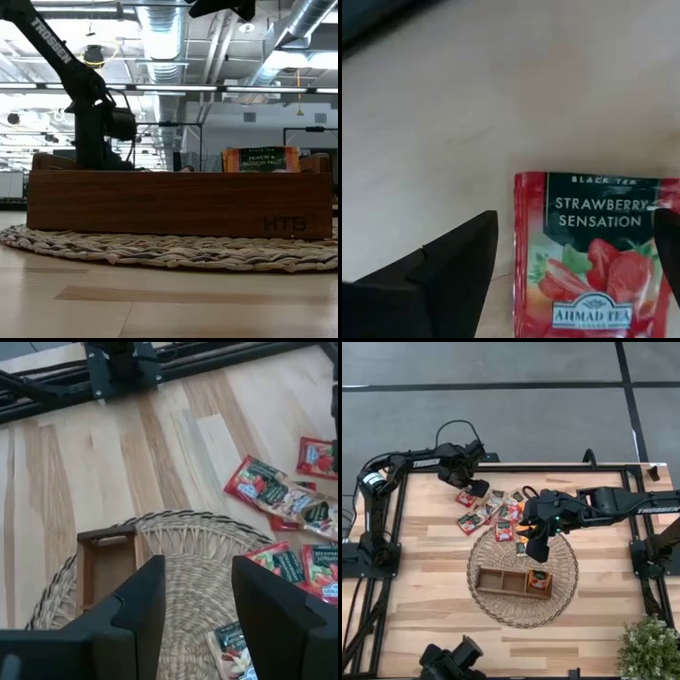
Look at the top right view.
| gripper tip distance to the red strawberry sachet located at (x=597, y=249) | 0.6 inches |
